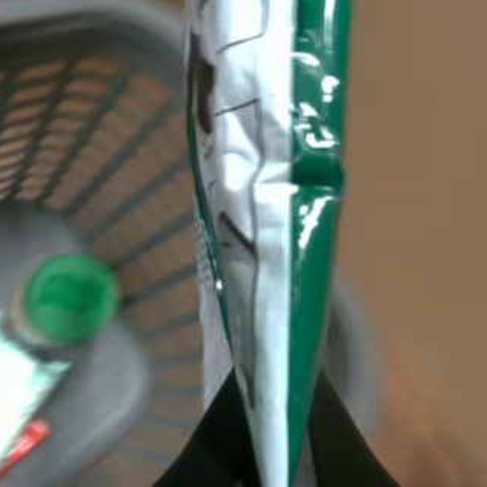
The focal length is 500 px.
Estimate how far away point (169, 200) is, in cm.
36.8
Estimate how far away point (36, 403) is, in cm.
40.0
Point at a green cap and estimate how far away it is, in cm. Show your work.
Location: (71, 288)
Edges: (25, 298), (117, 298)
Span in the image = 117 − 25 = 92 px
Actual span ≈ 6.5 cm
Distance = focal length × actual span ÷ span in the image = 500 × 6.5 ÷ 92 = 35.3 cm
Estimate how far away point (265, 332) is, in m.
0.066
